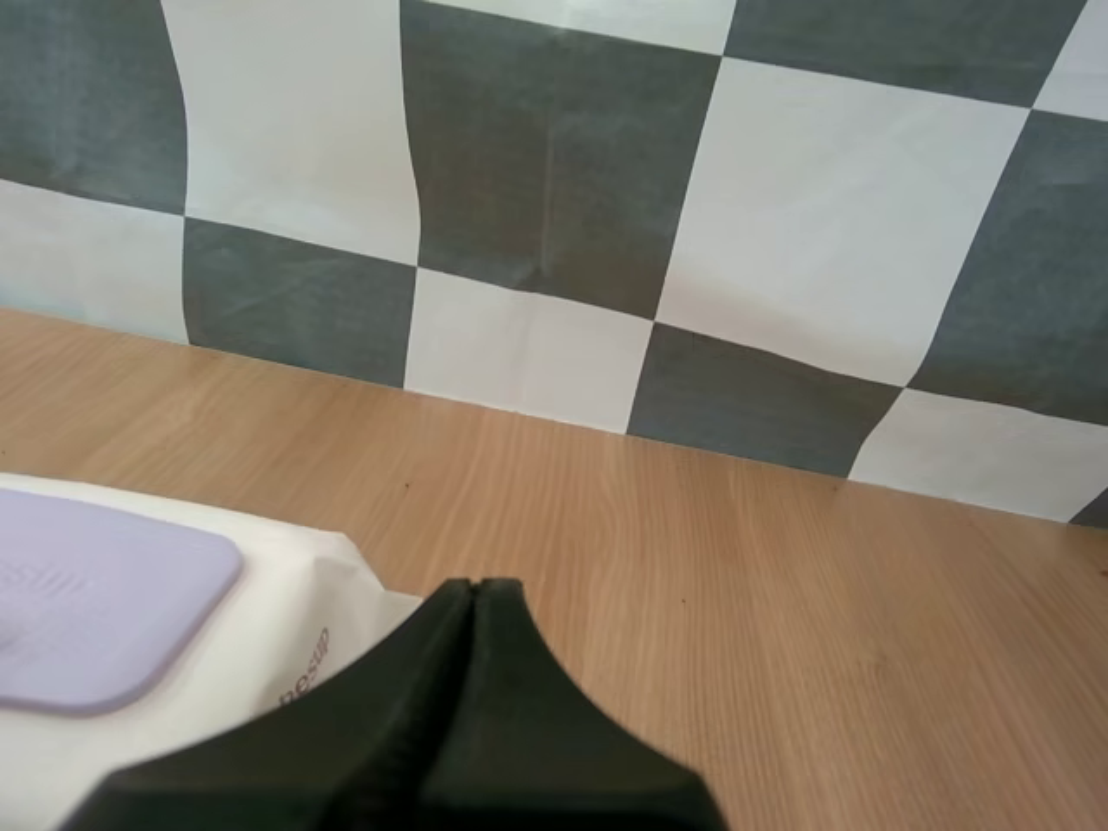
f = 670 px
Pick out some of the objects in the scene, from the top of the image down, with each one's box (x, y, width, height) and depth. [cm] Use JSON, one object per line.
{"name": "white paper bag", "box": [0, 474, 419, 357], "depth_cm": 19.4}
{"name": "purple plastic lid", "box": [0, 488, 242, 227], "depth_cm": 17.7}

